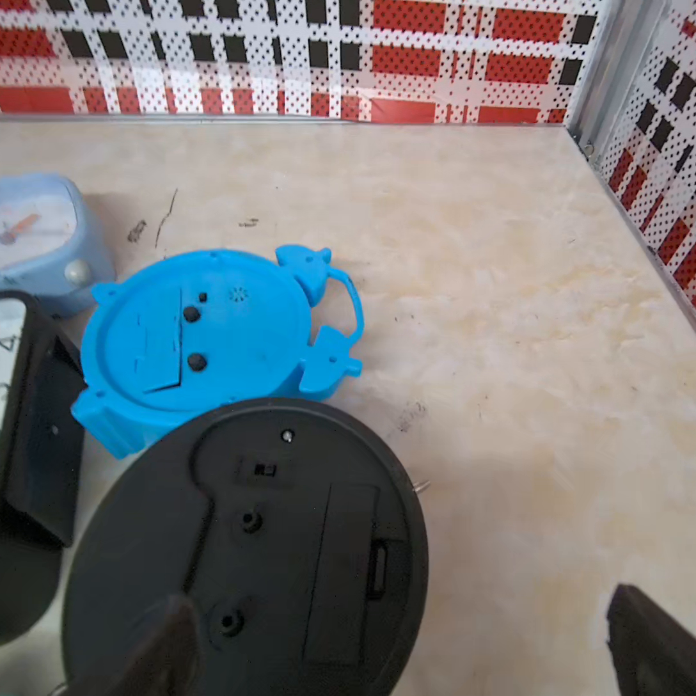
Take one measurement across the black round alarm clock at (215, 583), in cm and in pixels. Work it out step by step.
Real size: about 11.6 cm
Opposite edges: (68, 583), (427, 583)
Size in pixels = 427 - 68 = 359 px
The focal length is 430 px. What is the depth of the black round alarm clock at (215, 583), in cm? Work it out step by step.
Distance from the camera = focal length * real size / size in pixels = 430 * 11.6 / 359 = 13.9 cm
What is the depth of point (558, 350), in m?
0.28
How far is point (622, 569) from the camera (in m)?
0.20
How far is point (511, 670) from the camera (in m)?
0.18
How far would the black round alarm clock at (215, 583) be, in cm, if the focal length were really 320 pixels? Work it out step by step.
Distance from the camera = focal length * real size / size in pixels = 320 * 11.6 / 359 = 10.3 cm
